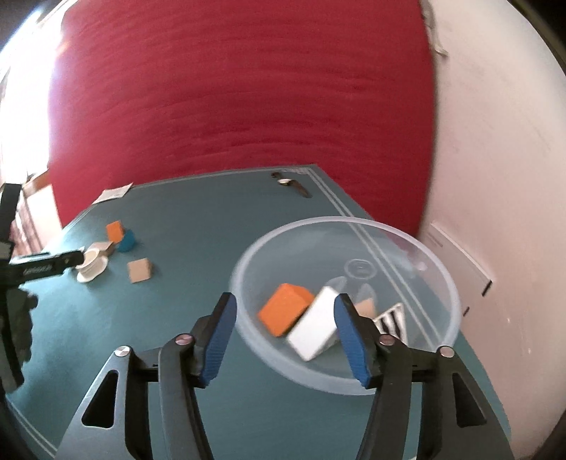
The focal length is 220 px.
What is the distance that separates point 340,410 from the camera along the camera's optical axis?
4.66 inches

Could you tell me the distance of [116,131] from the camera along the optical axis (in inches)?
20.95

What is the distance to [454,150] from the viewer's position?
1.886 ft

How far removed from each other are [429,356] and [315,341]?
0.343 feet

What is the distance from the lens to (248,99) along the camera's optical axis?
56.2 centimetres

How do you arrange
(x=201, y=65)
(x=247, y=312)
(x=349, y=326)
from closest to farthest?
(x=349, y=326) → (x=247, y=312) → (x=201, y=65)

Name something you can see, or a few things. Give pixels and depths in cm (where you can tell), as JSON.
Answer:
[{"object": "clear bowl", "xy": [407, 234]}, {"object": "orange cube", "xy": [285, 311], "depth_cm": 17.9}, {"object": "white box", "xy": [317, 327], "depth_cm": 16.2}]

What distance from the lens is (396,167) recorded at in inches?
27.86

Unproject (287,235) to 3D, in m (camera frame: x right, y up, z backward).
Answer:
(0.005, 0.005, -0.267)

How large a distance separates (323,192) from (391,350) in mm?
428

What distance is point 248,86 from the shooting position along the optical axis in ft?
1.77

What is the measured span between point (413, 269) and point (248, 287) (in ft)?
0.64

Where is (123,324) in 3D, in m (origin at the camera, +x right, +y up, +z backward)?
(-0.174, -0.093, -0.177)

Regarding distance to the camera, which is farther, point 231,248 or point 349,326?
point 231,248

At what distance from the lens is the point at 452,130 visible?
55.2 cm

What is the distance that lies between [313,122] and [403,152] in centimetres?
36.5

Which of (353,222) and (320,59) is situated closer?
(353,222)

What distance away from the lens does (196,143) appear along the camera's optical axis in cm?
61.3
